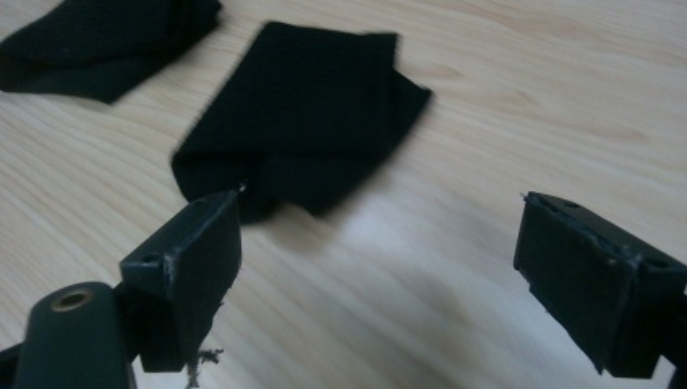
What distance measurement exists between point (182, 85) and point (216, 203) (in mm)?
138

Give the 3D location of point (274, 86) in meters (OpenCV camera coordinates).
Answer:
(-0.033, -0.052, 0.170)

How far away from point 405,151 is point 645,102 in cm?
11.5

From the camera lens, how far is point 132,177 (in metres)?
0.17

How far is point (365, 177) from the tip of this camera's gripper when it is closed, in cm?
4.4

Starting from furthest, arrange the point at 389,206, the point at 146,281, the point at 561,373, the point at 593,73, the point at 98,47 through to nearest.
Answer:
the point at 98,47 → the point at 593,73 → the point at 389,206 → the point at 561,373 → the point at 146,281

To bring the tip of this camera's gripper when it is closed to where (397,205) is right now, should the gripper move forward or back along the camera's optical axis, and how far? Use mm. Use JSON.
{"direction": "forward", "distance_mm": 35}

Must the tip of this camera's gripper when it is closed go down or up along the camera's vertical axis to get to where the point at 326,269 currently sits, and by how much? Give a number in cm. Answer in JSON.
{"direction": "down", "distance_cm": 2.2}

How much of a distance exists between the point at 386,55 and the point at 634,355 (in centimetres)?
15.3

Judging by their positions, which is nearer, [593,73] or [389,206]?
[389,206]

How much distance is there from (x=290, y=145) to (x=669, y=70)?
7.43 inches

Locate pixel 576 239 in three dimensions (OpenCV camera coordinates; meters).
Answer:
(0.049, 0.009, 0.073)

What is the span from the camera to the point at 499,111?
0.552 ft

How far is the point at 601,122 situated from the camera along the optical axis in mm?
160

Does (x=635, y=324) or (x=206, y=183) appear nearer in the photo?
(x=635, y=324)

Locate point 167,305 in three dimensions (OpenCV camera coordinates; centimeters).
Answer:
(-3.2, 2.0, 6.4)

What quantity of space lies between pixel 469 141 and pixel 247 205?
0.10 meters

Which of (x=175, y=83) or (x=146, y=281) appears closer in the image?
(x=146, y=281)

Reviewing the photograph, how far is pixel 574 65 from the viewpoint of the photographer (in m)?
0.18

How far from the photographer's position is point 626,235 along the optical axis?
0.229ft

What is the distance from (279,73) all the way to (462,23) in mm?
113

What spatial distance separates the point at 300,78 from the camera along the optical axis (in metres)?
0.17

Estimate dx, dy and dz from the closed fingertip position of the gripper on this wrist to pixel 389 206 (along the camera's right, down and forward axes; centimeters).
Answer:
(1.1, -0.1, 3.4)

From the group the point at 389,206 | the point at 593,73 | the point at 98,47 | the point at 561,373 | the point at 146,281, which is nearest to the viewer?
the point at 146,281

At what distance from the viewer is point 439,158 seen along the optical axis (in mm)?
157

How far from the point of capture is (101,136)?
7.12 inches

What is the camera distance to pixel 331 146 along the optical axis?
0.502 feet
